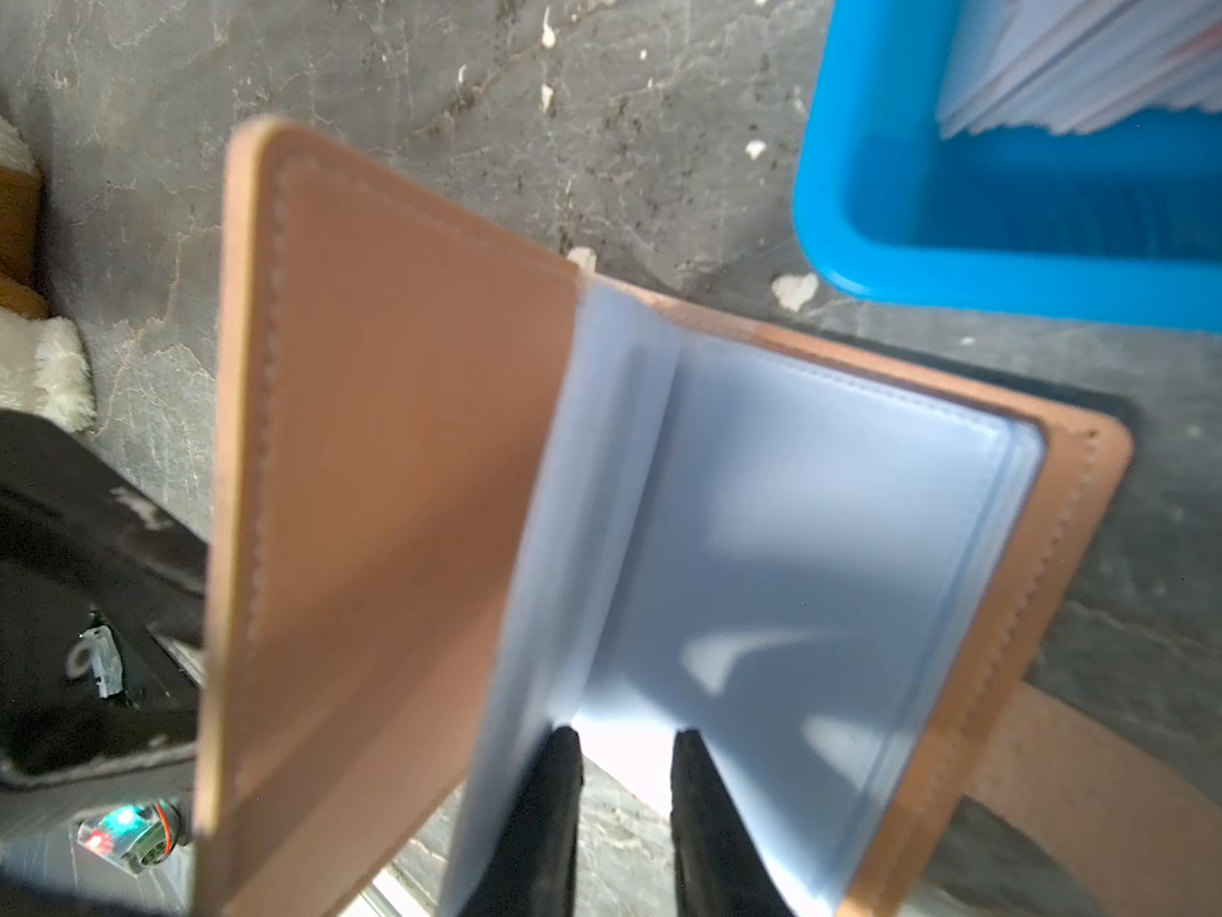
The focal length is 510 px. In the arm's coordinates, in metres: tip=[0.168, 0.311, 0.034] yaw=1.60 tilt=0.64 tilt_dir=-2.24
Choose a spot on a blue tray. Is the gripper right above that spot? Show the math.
Blue tray: pixel (1200, 221)
Where the gripper would land: (682, 700)
Offset right in the picture ≈ 0.076 m
Offset up in the picture ≈ 0.084 m
Picture right, in the arm's axes = (cos(yaw), sin(yaw)) = (cos(1.60), sin(1.60)) = (-0.029, 1.000)
Picture up, in the arm's axes = (-sin(yaw), cos(yaw)) = (-1.000, -0.029)
Move = offset right × picture right + offset up × picture up = 0.076 × (-0.029, 1.000) + 0.084 × (-1.000, -0.029) = (-0.086, 0.074) m
Target = tip + move = (0.168, 0.311) + (-0.086, 0.074) = (0.082, 0.385) m
Length of the move = √((-0.086)² + 0.074²) = 0.113 m
Lined up (within 0.02 m)? 0.113 ≥ 0.02, so no
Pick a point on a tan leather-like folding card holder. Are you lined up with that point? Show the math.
Tan leather-like folding card holder: pixel (661, 539)
Where the gripper would land: (682, 700)
Offset right in the picture ≈ -0.005 m
Offset up in the picture ≈ 0.033 m
Picture right, in the arm's axes = (cos(yaw), sin(yaw)) = (cos(1.60), sin(1.60)) = (-0.029, 1.000)
Picture up, in the arm's axes = (-sin(yaw), cos(yaw)) = (-1.000, -0.029)
Move = offset right × picture right + offset up × picture up = -0.005 × (-0.029, 1.000) + 0.033 × (-1.000, -0.029) = (-0.033, -0.006) m
Target = tip + move = (0.168, 0.311) + (-0.033, -0.006) = (0.135, 0.305) m
Length of the move = √((-0.033)² + (-0.006)²) = 0.034 m
Lined up (within 0.02 m)? 0.034 ≥ 0.02, so no
